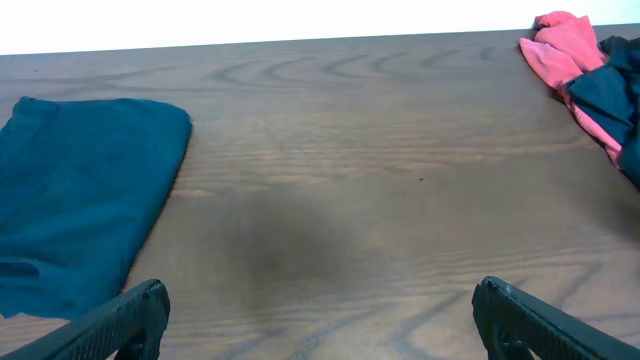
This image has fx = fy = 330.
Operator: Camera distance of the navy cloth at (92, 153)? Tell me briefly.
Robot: Approximately 418 mm.
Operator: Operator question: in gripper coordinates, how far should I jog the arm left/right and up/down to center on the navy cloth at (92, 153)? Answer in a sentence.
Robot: Shift 299 mm to the left and 80 mm down.
